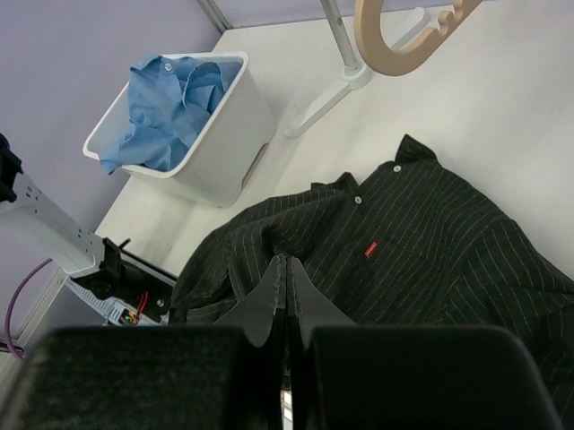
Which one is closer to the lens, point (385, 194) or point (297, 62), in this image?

point (385, 194)

